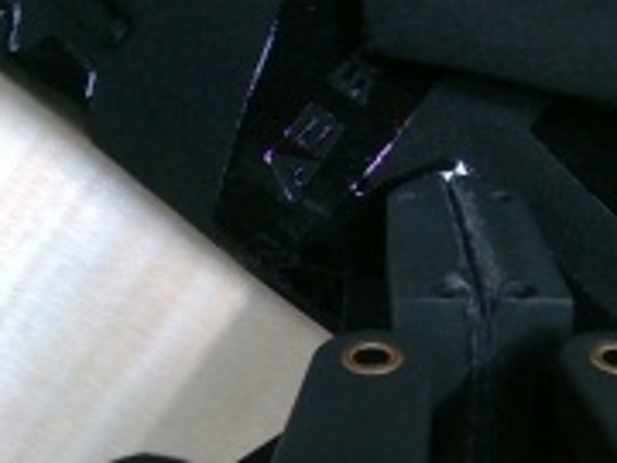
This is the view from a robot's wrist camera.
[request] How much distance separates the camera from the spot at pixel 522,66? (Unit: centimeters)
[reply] 10.4
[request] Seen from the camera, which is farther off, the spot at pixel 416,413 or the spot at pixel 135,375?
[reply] spot at pixel 135,375
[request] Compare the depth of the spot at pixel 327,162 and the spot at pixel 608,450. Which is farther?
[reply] spot at pixel 327,162
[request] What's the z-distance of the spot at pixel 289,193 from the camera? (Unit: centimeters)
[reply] 9.8
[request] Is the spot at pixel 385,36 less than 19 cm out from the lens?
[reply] Yep
